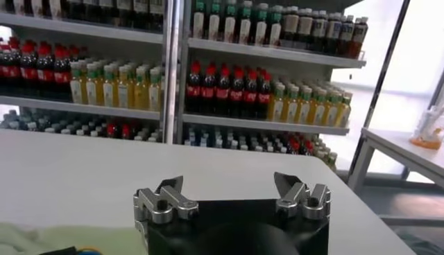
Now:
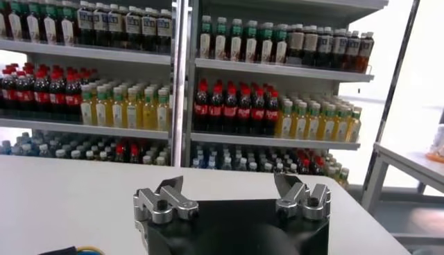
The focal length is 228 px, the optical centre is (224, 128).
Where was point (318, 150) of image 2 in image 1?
[308, 135]
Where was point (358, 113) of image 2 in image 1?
[348, 99]
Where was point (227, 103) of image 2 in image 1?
[220, 85]
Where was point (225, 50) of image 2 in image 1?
[219, 31]
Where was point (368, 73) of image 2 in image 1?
[360, 59]
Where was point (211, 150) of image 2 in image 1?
[203, 132]
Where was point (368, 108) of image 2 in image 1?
[358, 95]
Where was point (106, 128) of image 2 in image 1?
[96, 107]
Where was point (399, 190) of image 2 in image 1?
[383, 176]
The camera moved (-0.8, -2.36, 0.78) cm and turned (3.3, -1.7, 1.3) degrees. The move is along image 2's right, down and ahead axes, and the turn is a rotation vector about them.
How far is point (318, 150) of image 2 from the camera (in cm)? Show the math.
Match in image 1: (308, 135)
Lens distortion: small
Without the rotation = (308, 135) rotated by (-3.3, 1.7, -1.3) degrees = (316, 146)
Parallax in y = 146 − 150 = -4 px, too small to triangulate
Depth ≈ 137.4 cm
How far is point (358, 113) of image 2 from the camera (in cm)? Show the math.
Match in image 1: (348, 99)
Lens distortion: small
Without the rotation = (348, 99) rotated by (-3.3, 1.7, -1.3) degrees = (356, 109)
Parallax in y = 109 − 113 = -4 px, too small to triangulate
Depth ≈ 116.0 cm
